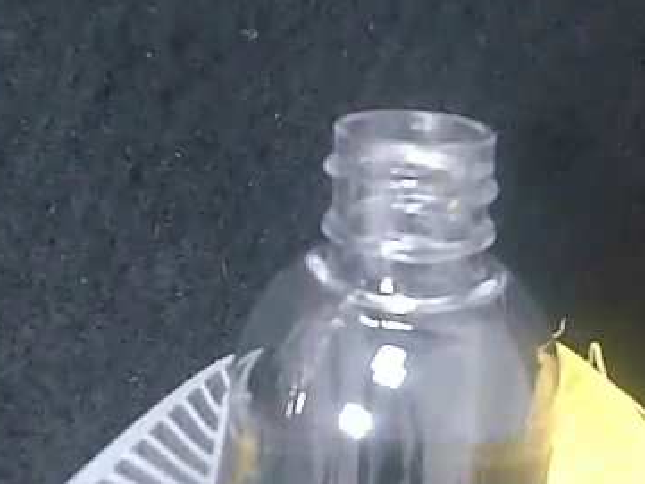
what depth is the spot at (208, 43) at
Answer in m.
Approx. 0.152 metres.
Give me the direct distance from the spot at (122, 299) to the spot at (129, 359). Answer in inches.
Approx. 0.4 inches.
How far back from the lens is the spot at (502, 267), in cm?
Approx. 15.0 centimetres.
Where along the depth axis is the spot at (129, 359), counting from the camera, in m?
Approx. 0.154 metres.
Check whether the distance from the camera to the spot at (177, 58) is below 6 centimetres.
No.
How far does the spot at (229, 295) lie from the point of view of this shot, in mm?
Approx. 153 millimetres.
